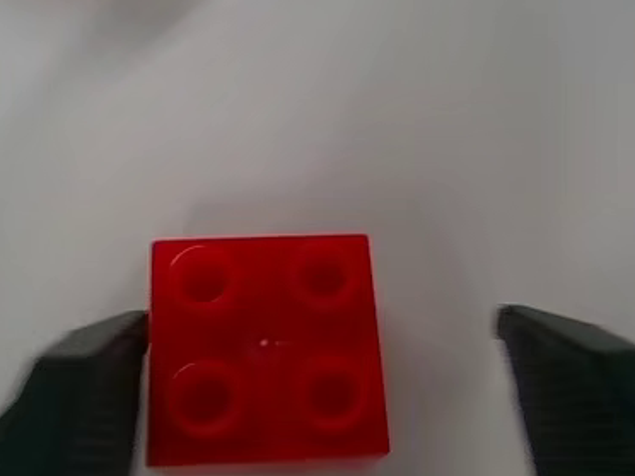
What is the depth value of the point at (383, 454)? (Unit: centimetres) 8.5 centimetres.
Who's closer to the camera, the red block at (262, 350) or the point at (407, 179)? The red block at (262, 350).
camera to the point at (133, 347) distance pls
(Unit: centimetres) 8.8 centimetres.
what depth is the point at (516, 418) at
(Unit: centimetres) 9.9 centimetres.
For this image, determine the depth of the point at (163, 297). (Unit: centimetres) 9.1 centimetres.
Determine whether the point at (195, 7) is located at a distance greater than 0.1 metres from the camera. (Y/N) Y.
